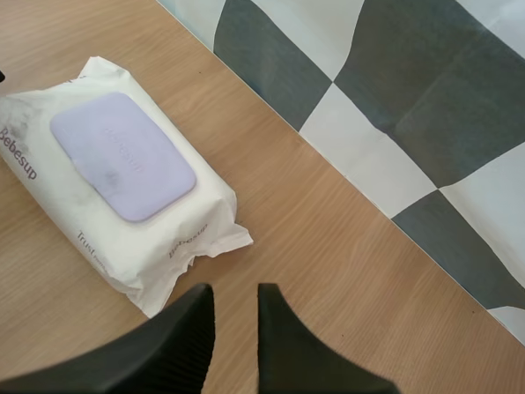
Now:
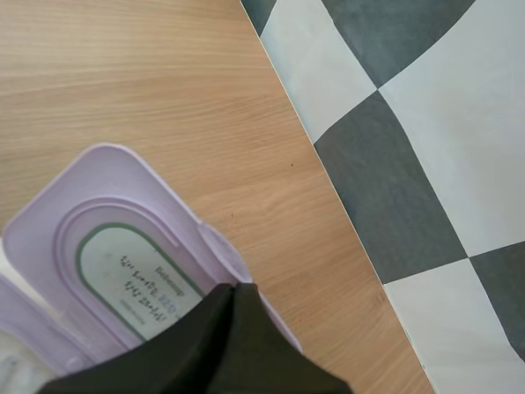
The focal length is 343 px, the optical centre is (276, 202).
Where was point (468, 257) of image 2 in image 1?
[332, 82]
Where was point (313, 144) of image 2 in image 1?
[212, 52]
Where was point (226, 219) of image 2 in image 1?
hidden
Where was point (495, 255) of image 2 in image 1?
[343, 70]
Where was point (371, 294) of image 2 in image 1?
[290, 141]
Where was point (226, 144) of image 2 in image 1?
[143, 74]
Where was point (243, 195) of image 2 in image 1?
[170, 104]
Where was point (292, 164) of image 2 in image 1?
[200, 71]
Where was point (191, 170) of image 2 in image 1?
hidden
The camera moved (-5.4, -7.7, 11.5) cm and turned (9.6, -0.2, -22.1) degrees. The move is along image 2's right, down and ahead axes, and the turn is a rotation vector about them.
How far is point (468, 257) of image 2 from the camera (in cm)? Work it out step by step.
In image 1: (332, 82)
Lens distortion: small
With the camera's turn undone = (332, 82) rotated by (-9.6, 0.2, 22.1) degrees = (360, 171)
Shift in x = 360 − 468 = -108 px
Pixels from centre = 360 − 276 = 84 px
Depth = (focal length × move right − pixels from centre × move ahead) / shift = (343 × (-5.4) − 84 × 11.5) / (-108) = (-1852.2 − 966) / (-108) = -2818.2 / (-108) = 26.1 cm
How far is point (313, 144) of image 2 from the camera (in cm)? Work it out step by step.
In image 1: (212, 52)
Lens distortion: small
With the camera's turn undone = (212, 52) rotated by (-9.6, 0.2, 22.1) degrees = (264, 103)
Shift in x = 264 − 313 = -49 px
Pixels from centre = 264 − 276 = -12 px
Depth = (focal length × move right − pixels from centre × move ahead) / shift = (343 × (-5.4) − (-12) × 11.5) / (-49) = (-1852.2 − (-138)) / (-49) = -1714.2 / (-49) = 35.0 cm
